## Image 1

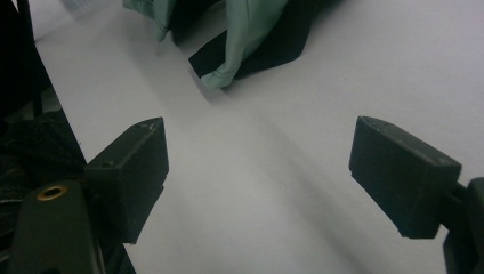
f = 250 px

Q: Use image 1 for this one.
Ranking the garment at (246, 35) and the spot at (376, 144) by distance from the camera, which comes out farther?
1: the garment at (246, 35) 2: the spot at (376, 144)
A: 1
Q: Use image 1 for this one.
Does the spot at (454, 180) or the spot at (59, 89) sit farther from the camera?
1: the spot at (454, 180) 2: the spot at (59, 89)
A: 2
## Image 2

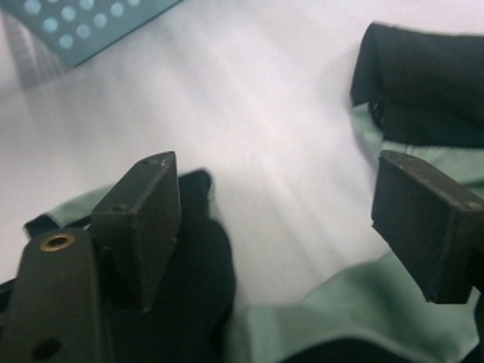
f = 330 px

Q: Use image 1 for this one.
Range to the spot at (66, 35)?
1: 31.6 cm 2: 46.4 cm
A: 1
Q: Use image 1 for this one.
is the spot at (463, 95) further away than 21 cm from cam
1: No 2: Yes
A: 1
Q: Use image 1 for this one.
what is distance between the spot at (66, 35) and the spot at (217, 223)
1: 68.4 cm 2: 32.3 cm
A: 2
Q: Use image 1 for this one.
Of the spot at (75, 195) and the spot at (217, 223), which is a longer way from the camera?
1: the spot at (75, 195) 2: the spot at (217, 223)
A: 2
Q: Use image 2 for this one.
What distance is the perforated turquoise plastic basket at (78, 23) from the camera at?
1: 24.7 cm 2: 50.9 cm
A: 1
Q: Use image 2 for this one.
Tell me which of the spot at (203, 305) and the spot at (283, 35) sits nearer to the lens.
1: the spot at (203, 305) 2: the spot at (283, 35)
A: 1
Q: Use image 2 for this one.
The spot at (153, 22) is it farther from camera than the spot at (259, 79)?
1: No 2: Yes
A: 2
